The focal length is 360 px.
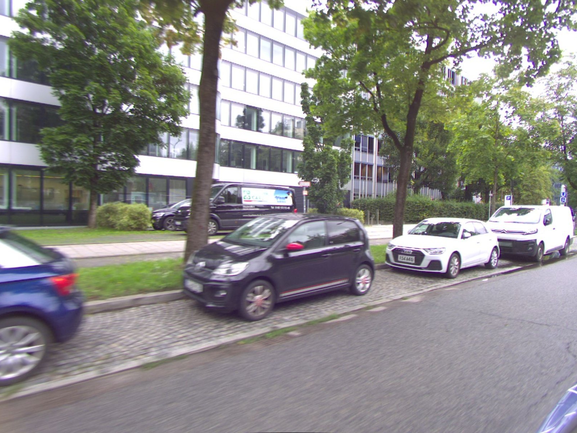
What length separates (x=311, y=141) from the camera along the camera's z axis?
27366mm

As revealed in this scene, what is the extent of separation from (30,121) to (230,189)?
1267 cm

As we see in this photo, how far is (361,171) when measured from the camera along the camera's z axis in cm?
4385

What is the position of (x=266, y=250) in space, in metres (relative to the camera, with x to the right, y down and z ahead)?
(-0.32, 0.48, 5.15)

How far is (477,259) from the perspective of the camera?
943cm

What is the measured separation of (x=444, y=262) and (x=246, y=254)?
17.7ft

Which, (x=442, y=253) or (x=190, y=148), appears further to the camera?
(x=190, y=148)

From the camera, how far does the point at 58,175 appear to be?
21.1m

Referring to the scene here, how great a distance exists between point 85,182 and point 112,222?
2.22 metres

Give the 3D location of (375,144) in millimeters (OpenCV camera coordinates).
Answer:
(10390, -8271, 42399)

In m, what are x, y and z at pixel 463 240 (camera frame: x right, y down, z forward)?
(4.41, 0.58, 8.95)

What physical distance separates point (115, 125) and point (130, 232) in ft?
16.4

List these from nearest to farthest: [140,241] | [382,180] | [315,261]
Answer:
[315,261], [140,241], [382,180]

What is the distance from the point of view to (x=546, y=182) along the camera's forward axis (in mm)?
70322

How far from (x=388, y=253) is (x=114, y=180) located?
16.2 meters

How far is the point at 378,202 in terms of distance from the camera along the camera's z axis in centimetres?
3595

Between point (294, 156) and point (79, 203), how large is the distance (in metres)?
18.8

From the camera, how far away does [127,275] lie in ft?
21.7

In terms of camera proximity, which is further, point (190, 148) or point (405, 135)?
point (190, 148)

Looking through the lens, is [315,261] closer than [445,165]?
Yes

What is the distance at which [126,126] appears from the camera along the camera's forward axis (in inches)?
675

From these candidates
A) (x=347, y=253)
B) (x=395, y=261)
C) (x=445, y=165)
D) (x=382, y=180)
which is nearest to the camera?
(x=347, y=253)

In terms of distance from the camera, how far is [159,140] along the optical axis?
1898cm
